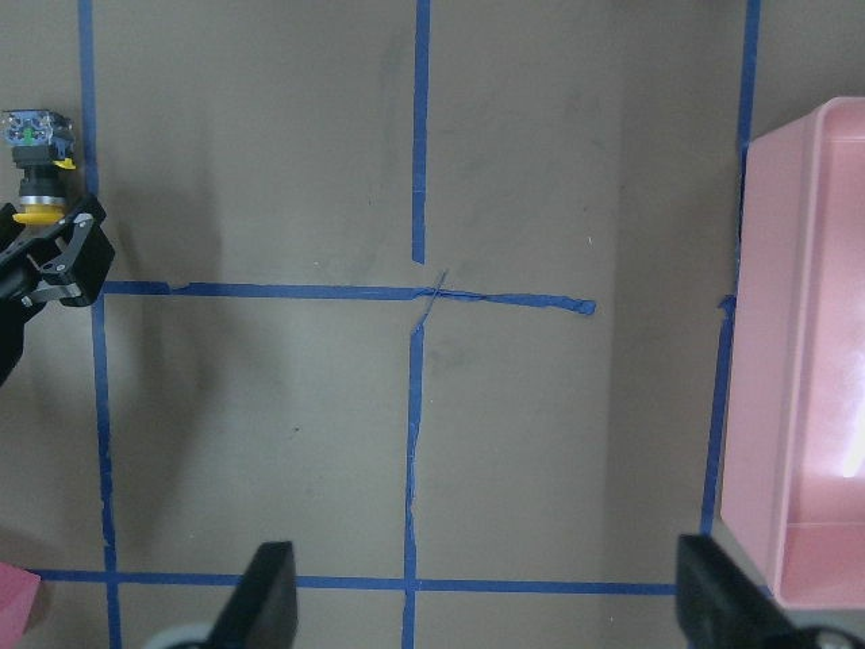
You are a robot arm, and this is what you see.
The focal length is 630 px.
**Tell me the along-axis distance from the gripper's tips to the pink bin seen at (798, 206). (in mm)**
235 mm

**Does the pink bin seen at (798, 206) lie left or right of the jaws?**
right

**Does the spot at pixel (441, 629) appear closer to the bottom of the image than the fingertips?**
yes

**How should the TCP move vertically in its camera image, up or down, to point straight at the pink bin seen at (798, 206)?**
up

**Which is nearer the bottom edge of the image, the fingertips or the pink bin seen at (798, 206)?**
the fingertips

